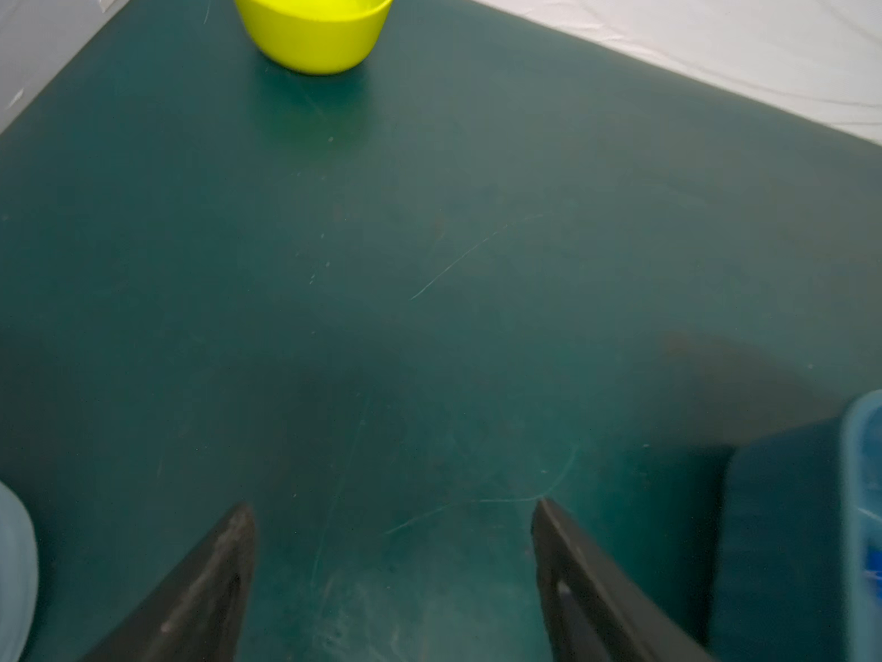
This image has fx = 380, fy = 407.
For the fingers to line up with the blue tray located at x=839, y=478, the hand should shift 164 millimeters to the right.
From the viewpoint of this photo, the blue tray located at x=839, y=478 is 138 millimeters away.
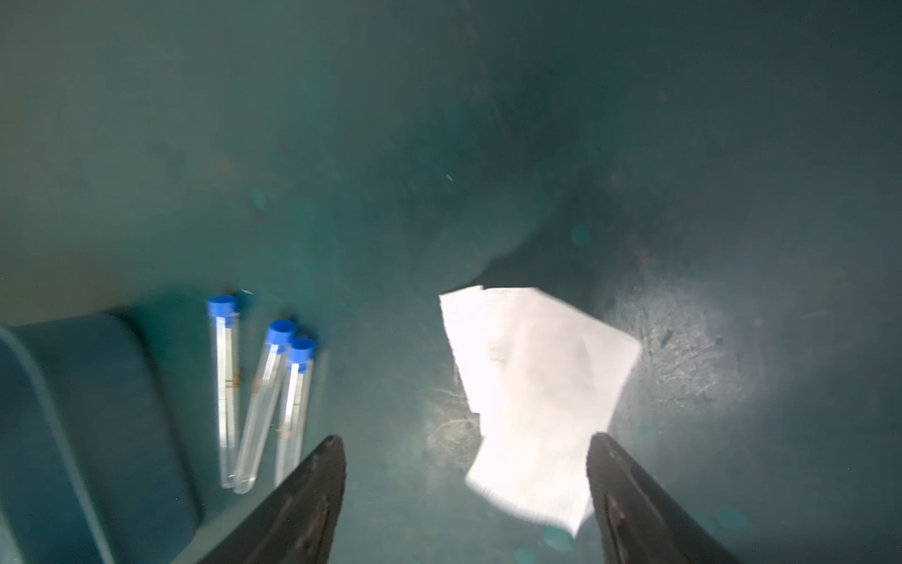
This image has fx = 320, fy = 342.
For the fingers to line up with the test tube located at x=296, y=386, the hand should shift 127 millimeters to the left.
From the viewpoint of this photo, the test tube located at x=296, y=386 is 242 millimeters away.
